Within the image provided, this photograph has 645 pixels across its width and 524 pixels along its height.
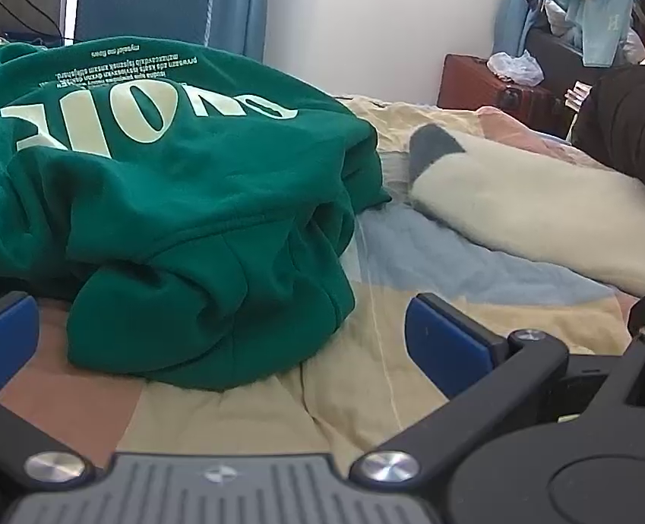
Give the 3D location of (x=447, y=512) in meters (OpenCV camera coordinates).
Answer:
(0.015, 0.029, 0.060)

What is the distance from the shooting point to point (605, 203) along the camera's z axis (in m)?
0.61

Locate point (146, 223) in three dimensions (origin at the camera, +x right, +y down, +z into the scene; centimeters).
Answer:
(-11.6, -2.4, 36.4)

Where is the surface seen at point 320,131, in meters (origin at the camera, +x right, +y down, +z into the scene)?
(0.000, -0.114, 0.493)

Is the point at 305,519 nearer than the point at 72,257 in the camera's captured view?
Yes

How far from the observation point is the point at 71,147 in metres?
0.42

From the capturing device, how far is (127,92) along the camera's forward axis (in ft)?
1.60

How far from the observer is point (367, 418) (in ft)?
1.19

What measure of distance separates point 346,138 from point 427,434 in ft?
1.47

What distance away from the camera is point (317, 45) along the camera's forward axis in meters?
2.44

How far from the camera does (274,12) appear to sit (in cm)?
233.2

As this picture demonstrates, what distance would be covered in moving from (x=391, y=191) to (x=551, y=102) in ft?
5.82

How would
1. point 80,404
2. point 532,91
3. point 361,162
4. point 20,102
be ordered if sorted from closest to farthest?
point 80,404 → point 20,102 → point 361,162 → point 532,91

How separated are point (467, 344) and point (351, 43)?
100.23 inches

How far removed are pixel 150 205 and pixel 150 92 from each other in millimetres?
171

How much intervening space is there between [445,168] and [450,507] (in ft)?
2.01

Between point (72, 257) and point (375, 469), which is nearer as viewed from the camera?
point (375, 469)

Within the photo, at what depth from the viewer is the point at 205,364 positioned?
14.47 inches

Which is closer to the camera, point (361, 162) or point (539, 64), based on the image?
point (361, 162)

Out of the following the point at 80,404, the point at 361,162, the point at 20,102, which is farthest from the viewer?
the point at 361,162

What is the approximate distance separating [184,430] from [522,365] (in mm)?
277

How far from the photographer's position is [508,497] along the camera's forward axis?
0.197 feet

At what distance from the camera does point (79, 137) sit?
43.2 cm
